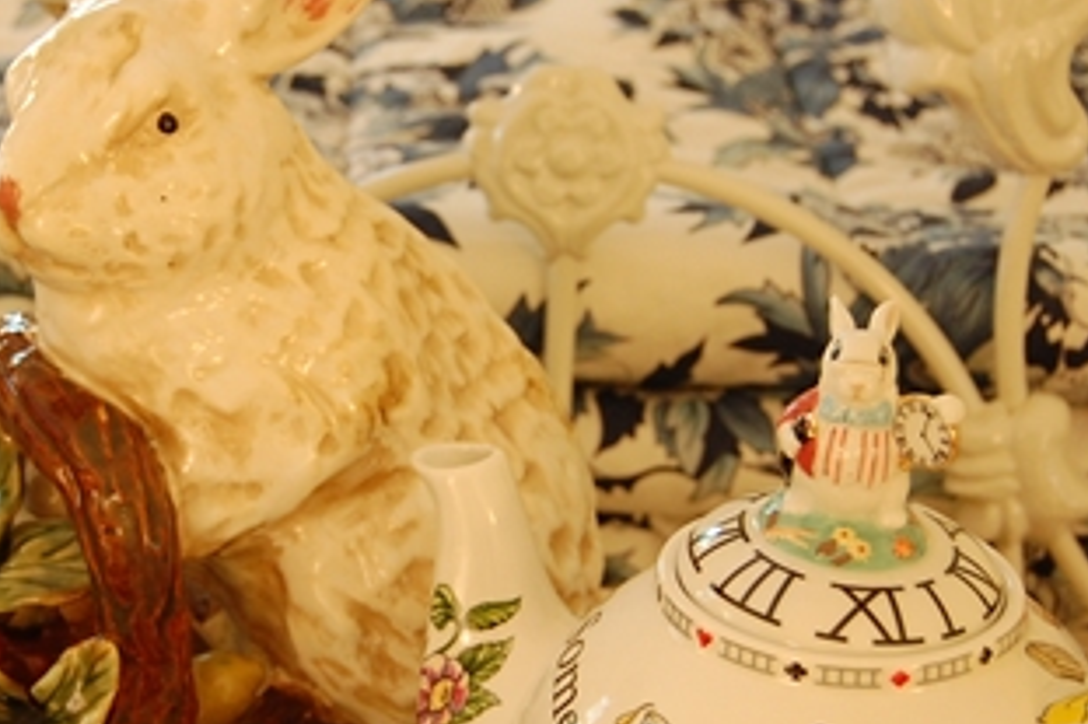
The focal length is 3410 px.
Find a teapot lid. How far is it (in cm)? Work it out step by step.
Position in the image: (848, 543)
Opposite edges: (813, 680), (893, 309)
Size in pixels = √((893 - 813)² + (680 - 309)²) = 380 px
Actual size ≈ 8.9 cm
Distance = focal length · actual size / size in pixels = 3410 · 8.9 / 380 = 79.9 cm
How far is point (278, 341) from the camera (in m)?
0.91
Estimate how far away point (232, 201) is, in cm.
89.5
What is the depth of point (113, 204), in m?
0.89
